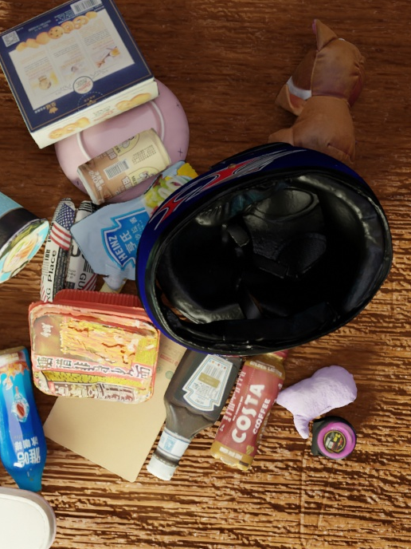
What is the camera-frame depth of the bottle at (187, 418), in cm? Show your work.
Opposite edges: (216, 355), (160, 479)
True size across the view ≈ 18.3 cm
Size in pixels = √((216 − 160)² + (479 − 355)²) = 136 px
Focal length ≈ 730 px
Distance from the camera = focal length × true size ÷ size in pixels = 730 × 18.3 ÷ 136 = 98.2 cm
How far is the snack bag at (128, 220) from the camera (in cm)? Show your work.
Opposite edges: (80, 250), (197, 175)
True size across the view ≈ 18.8 cm
Size in pixels = √((197 − 80)² + (250 − 175)²) = 139 px
Distance from the camera = focal length × true size ÷ size in pixels = 730 × 18.8 ÷ 139 = 98.7 cm
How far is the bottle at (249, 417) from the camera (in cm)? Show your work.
Opposite edges: (277, 351), (232, 467)
True size across the view ≈ 16.6 cm
Size in pixels = √((277 − 232)² + (467 − 351)²) = 124 px
Distance from the camera = focal length × true size ÷ size in pixels = 730 × 16.6 ÷ 124 = 97.7 cm
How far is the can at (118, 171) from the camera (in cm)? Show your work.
Opposite edges: (84, 187), (164, 145)
True size across the view ≈ 11.9 cm
Size in pixels = √((164 − 84)² + (187 − 145)²) = 90 px
Distance from the camera = focal length × true size ÷ size in pixels = 730 × 11.9 ÷ 90 = 96.5 cm
